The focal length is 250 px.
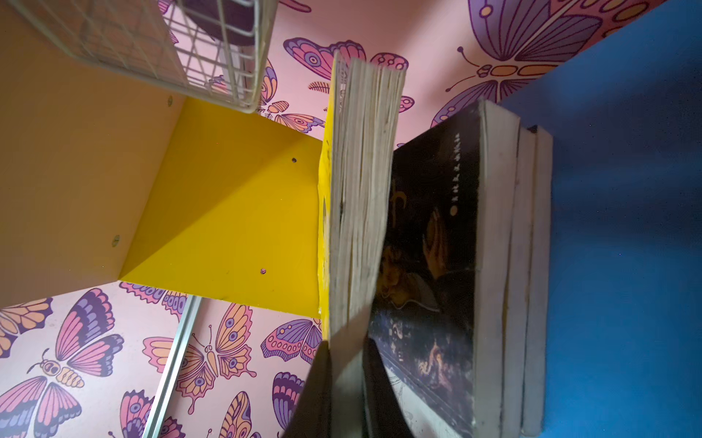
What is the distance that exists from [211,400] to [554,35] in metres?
0.864

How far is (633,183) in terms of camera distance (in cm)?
10.7

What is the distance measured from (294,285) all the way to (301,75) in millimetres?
310

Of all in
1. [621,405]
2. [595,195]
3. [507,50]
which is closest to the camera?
[621,405]

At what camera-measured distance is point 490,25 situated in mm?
242

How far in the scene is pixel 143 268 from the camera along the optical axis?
240 mm

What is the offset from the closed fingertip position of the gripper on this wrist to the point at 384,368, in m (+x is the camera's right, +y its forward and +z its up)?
(0.014, -0.017, 0.005)

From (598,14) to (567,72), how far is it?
12.9 centimetres

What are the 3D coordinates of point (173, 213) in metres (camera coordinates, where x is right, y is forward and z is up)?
(-0.176, 0.253, 0.000)

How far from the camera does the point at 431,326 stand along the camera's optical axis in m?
0.135

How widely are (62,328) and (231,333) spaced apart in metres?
0.337

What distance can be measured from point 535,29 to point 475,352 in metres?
0.282

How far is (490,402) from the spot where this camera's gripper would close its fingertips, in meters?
0.070

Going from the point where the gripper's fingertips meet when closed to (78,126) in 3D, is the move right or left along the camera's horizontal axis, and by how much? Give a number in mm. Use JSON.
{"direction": "left", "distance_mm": 151}

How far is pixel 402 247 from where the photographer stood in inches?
6.76

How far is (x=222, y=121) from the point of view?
0.921ft

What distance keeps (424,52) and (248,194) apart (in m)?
0.260

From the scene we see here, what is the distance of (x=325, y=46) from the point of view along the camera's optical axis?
0.330 m

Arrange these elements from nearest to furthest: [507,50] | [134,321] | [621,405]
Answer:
[621,405]
[507,50]
[134,321]

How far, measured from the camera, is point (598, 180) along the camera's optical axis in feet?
0.389

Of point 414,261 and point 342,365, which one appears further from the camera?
point 414,261

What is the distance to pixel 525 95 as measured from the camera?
0.552 feet

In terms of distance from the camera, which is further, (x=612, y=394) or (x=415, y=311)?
(x=415, y=311)

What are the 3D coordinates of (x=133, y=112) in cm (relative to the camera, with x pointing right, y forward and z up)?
(-16.0, 18.7, 7.2)

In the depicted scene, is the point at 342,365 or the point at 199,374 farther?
the point at 199,374

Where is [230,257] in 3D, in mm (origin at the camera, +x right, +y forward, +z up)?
(-123, 266, -45)

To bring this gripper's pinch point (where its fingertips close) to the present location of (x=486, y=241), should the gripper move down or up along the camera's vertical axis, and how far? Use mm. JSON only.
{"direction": "up", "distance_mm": 38}
